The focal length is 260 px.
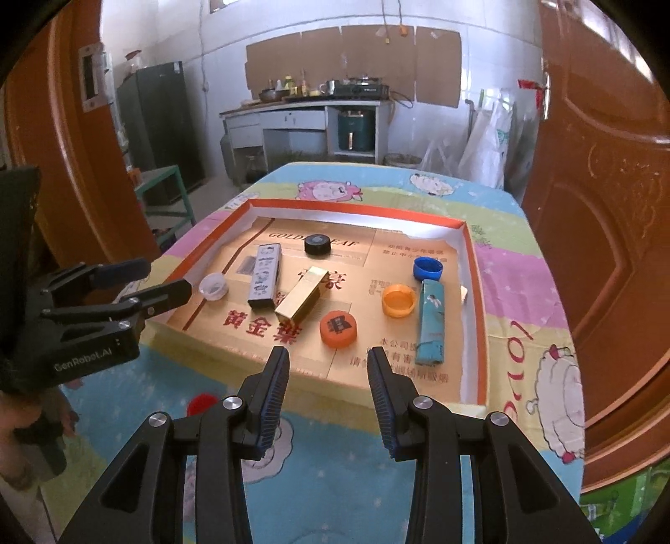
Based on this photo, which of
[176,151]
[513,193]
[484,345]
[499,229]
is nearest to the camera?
[484,345]

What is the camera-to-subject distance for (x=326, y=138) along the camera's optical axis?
58.53 inches

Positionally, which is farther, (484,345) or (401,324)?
(401,324)

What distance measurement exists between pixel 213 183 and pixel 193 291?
8.549ft

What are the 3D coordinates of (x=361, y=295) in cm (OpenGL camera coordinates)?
(2.9, -0.8, -23.6)

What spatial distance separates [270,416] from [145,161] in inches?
103.24

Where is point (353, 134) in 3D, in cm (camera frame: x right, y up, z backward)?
(15.1, 99.8, -148.4)

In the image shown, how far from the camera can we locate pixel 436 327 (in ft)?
0.632

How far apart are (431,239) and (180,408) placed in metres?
0.319

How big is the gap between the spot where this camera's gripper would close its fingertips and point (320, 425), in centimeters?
6.5

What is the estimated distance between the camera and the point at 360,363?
19.1cm

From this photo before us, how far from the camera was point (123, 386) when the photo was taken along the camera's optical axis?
6.85 inches

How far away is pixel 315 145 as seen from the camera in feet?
5.794

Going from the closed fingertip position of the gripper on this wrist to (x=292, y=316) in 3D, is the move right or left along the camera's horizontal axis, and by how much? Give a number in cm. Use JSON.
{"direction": "left", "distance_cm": 3.2}

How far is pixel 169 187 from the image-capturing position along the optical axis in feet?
6.575

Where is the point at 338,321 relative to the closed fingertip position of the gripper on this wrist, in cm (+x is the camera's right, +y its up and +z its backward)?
(0.6, 0.9, -7.5)

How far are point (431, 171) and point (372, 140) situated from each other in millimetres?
591

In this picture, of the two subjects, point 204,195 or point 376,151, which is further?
point 204,195

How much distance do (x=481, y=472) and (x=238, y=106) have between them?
2.724 metres

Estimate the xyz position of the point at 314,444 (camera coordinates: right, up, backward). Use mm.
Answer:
(-10, -104, -148)

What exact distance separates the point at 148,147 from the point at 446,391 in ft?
8.555

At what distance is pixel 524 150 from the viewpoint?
99.5 cm

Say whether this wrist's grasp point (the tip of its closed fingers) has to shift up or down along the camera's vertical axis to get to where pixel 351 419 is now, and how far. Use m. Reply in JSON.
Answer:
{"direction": "down", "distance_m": 0.054}

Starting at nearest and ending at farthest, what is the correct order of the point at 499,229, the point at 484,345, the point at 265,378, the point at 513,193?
the point at 265,378, the point at 484,345, the point at 499,229, the point at 513,193

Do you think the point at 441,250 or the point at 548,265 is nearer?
the point at 441,250

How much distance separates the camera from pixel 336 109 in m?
1.379

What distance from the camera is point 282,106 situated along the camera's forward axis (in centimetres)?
135.5
